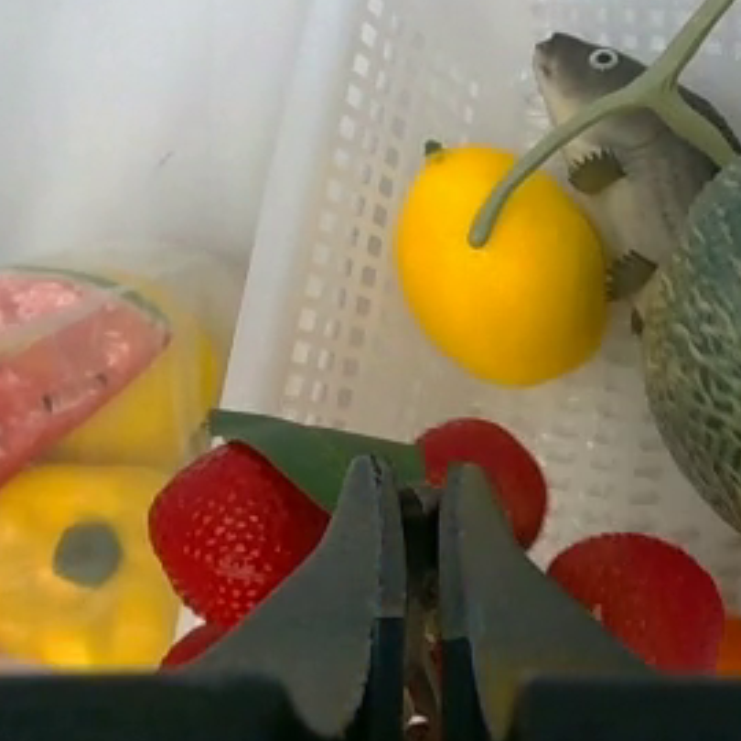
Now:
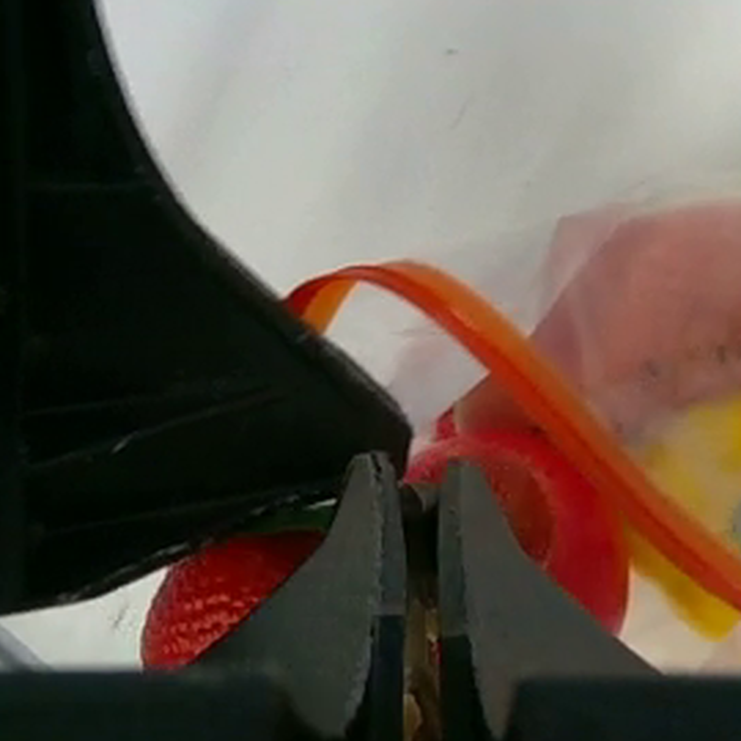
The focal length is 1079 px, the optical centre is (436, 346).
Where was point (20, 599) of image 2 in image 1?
moved
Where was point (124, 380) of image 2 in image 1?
out of view
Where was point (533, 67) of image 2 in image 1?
out of view
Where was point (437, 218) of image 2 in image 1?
out of view
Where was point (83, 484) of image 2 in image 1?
out of view
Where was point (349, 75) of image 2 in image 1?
out of view
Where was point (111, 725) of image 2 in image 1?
on the gripper
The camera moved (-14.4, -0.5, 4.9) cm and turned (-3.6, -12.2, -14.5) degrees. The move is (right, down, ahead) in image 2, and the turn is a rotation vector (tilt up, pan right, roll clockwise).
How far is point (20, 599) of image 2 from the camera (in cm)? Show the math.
In image 1: it moved, so can't triangulate
Depth ≈ 15.0 cm
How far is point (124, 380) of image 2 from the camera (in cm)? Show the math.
In image 1: out of view, so can't triangulate
Depth ≈ 15.8 cm
